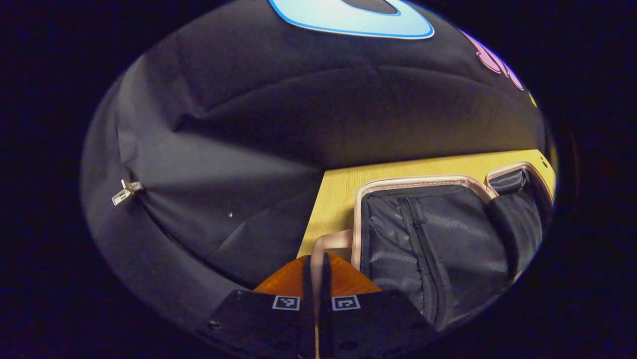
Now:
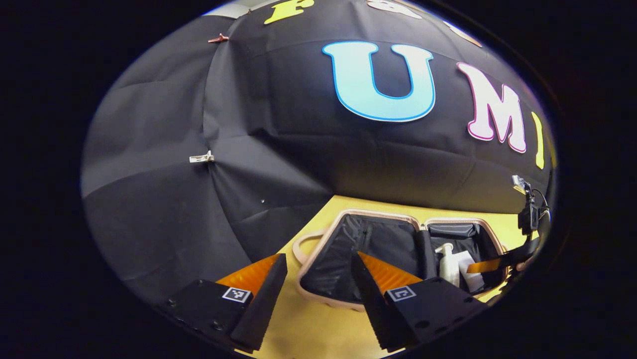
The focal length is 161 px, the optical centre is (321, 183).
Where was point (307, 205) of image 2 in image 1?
[293, 197]
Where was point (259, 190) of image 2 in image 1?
[218, 202]
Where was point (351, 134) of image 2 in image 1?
[326, 64]
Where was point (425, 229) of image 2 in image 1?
[491, 191]
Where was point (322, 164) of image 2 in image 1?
[292, 130]
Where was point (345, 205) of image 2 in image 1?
[348, 181]
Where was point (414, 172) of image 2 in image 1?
[439, 111]
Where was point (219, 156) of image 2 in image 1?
[147, 178]
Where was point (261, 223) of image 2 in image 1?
[244, 244]
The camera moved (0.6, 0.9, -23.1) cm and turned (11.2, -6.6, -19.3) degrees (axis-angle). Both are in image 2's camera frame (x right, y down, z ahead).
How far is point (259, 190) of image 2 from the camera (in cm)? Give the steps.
Same point in image 1: (218, 202)
Lens distortion: too large to triangulate
Depth by eye: about 59.8 cm
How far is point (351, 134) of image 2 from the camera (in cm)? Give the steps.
Same point in image 1: (326, 64)
Lens distortion: too large to triangulate
Depth by eye: about 44.8 cm
